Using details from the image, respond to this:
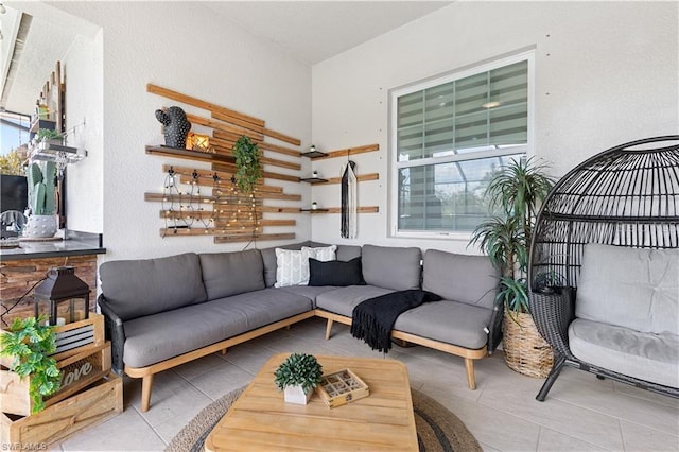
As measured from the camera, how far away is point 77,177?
2812 millimetres

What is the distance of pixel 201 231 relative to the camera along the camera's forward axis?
2973 mm

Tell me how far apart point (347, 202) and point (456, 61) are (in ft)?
6.05

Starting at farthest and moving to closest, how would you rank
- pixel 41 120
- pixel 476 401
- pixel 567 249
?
pixel 41 120
pixel 567 249
pixel 476 401

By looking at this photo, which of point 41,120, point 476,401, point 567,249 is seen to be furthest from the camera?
point 41,120

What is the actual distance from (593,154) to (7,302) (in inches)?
164

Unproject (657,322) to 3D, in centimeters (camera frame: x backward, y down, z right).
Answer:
(-184, 57, 188)

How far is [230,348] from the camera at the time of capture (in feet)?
8.84

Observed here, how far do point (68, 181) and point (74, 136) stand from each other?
52 centimetres

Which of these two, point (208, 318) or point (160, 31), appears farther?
point (160, 31)

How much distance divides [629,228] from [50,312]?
3749 mm

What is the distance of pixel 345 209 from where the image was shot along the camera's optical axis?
150 inches

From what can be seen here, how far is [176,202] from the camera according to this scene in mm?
2809

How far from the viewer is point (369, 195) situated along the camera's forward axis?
3.62m

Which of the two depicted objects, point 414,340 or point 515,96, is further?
point 515,96

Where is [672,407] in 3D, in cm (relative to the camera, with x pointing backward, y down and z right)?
(-189, 111, 202)

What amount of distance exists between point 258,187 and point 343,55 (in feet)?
6.44

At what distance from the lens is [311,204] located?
4.21 m

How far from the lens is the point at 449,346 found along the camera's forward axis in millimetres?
2123

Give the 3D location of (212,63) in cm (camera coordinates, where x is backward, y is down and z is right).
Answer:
(-306, -160, -125)

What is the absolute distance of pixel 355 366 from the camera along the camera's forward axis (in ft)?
5.59

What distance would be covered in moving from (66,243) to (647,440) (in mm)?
4051

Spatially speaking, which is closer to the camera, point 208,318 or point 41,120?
point 208,318
